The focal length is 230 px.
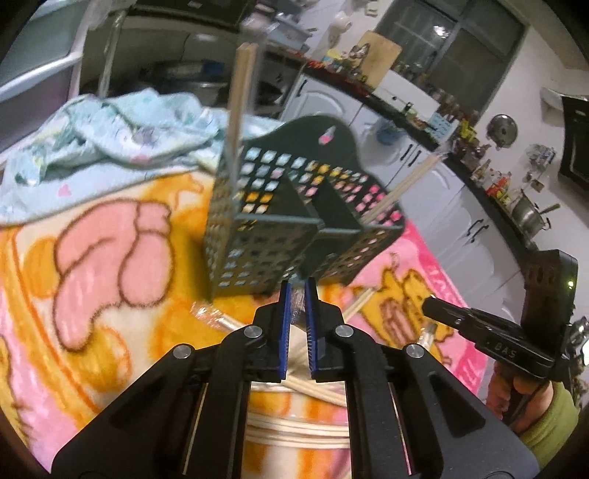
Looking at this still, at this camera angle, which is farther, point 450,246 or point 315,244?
point 450,246

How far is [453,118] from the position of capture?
1315mm

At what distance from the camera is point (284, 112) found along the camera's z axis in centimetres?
132.4

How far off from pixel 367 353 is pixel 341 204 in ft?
0.50

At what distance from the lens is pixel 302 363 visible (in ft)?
0.59

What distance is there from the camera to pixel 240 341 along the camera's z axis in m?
0.07

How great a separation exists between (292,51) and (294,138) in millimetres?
1249

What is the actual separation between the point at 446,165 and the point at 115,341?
1545 mm

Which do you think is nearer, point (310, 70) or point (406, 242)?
point (406, 242)

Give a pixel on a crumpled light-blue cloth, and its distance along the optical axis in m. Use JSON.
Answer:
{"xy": [111, 132], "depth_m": 0.219}

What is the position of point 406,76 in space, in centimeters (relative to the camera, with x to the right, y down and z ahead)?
(89.9, -126.3, 132.5)

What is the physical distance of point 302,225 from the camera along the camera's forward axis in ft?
0.49

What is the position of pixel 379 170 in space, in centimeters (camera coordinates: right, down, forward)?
(53.4, -40.3, 131.1)

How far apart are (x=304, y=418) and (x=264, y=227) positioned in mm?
164

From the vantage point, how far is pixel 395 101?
1.46 m

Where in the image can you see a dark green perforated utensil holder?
[294, 217]

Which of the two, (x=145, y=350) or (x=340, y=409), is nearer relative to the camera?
(x=145, y=350)

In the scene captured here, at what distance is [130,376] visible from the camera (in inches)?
4.41

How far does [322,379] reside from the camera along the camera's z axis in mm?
65
